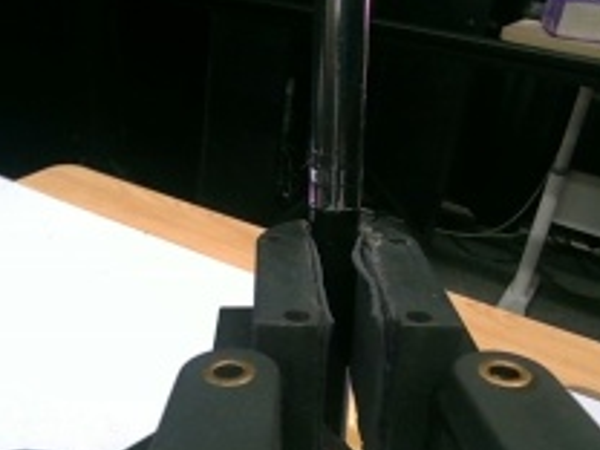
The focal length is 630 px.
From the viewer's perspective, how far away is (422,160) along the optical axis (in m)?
1.714

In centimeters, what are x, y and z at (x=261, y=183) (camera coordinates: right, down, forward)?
(-10.2, -10.7, 163.3)

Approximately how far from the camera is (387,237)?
11.0 cm

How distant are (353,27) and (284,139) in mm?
1569

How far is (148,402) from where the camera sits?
0.342 m

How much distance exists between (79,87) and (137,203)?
1026 millimetres

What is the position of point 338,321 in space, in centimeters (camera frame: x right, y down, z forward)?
(0.7, 1.7, 10.7)

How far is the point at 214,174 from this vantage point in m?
1.603

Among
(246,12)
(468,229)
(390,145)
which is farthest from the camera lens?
(468,229)

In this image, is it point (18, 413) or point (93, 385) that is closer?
point (18, 413)

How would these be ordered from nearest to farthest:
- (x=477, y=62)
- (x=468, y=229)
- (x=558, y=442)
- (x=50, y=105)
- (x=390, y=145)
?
1. (x=558, y=442)
2. (x=477, y=62)
3. (x=50, y=105)
4. (x=390, y=145)
5. (x=468, y=229)

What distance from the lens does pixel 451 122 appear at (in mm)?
1634

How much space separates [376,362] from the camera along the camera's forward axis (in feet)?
0.279

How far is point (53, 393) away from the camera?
340 millimetres

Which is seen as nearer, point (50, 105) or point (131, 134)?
point (50, 105)

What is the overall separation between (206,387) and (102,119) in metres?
1.567

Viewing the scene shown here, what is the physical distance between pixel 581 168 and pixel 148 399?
4.885ft

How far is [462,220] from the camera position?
6.602ft

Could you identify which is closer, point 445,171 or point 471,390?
point 471,390

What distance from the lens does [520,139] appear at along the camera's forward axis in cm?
177.2

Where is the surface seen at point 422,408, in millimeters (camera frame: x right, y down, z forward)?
(16, 24, 81)

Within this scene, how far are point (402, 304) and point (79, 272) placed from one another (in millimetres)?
409

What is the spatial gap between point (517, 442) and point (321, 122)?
2.31 inches
